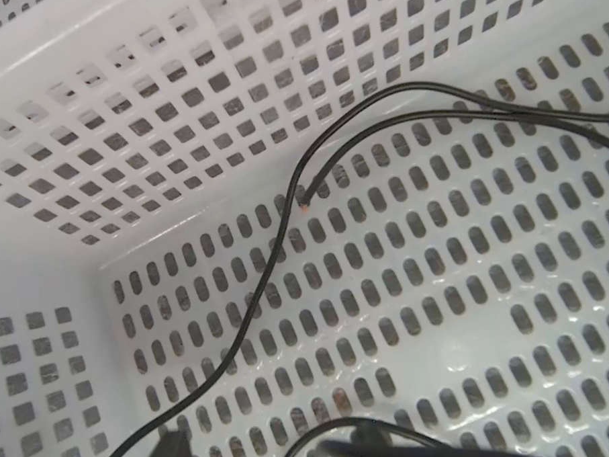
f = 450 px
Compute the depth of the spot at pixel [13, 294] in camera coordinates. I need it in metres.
0.170 m

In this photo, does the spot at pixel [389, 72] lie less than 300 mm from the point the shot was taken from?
Yes

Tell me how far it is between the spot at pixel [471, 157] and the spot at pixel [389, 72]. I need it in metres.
0.047 m

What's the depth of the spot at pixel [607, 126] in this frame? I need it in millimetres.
191 mm

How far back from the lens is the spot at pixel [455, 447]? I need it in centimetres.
18.3 cm

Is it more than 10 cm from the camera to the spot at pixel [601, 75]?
Yes

